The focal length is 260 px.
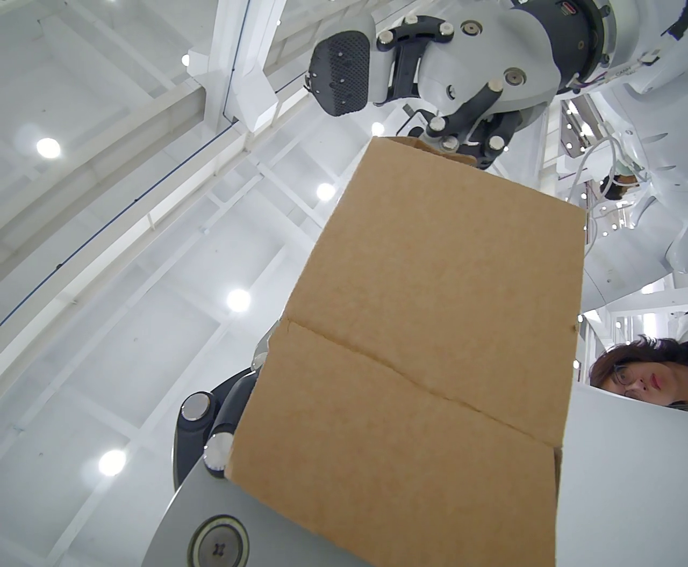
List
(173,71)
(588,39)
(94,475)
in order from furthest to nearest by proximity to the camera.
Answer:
(173,71), (94,475), (588,39)

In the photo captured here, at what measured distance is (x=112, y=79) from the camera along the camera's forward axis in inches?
119.65

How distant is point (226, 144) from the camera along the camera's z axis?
3.296 m

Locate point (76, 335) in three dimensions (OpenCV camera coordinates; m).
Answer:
(-3.191, 0.696, 3.022)

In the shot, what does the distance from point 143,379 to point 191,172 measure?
2.632 metres

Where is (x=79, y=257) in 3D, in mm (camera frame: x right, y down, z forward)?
(-2739, -222, 2640)

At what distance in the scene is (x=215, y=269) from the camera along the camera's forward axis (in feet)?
11.707

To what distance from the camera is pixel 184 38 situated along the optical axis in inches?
133.78

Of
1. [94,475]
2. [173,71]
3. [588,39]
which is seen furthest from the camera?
[173,71]

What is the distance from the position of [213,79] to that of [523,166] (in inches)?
231.03

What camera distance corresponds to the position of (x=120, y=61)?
123.86 inches

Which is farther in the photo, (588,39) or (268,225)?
(268,225)

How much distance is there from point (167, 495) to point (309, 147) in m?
5.168

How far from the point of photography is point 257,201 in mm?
3855

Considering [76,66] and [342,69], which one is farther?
[76,66]

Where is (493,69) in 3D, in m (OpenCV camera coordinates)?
(0.082, -0.108, 0.124)

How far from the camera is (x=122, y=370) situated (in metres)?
3.103

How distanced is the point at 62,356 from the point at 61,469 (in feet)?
4.414

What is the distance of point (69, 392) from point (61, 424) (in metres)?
0.392

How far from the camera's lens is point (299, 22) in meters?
3.599

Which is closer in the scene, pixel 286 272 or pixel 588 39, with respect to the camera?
pixel 588 39

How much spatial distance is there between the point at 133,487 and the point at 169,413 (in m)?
0.951

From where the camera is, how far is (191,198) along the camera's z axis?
11.113ft
